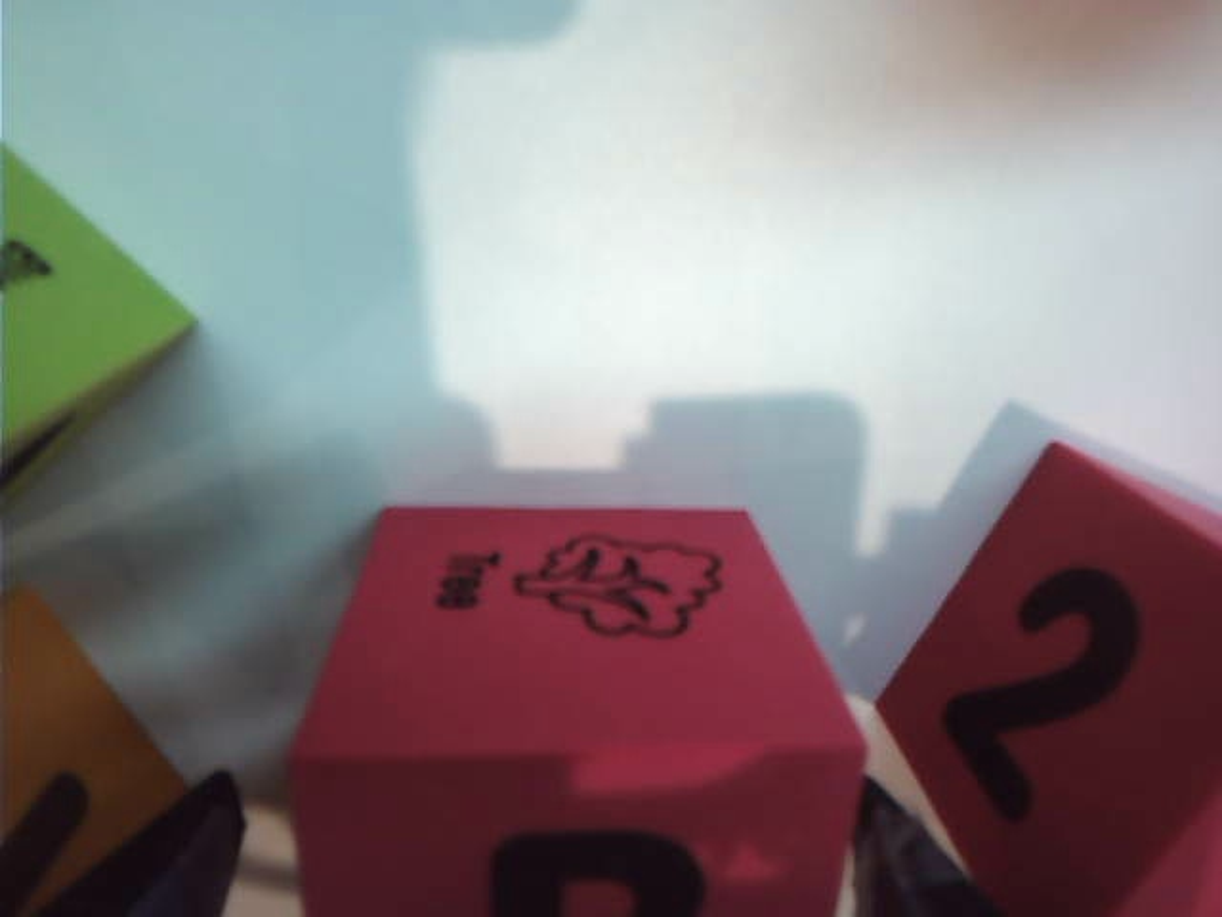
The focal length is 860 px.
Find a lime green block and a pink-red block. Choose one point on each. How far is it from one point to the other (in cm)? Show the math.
Lime green block: pixel (90, 319), depth ≈ 8.7 cm
Pink-red block: pixel (579, 715), depth ≈ 7.8 cm
Gap in the image plane ≈ 6.1 cm
Depth gap = 8.7 − 7.8 = 0.9 cm
Total distance = √(gap in the image plane² + depth gap²) = √(6.1² + 0.9²) = 6.2 cm
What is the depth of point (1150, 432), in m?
0.125
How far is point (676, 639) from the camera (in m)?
0.091
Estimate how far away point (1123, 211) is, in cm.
11.2
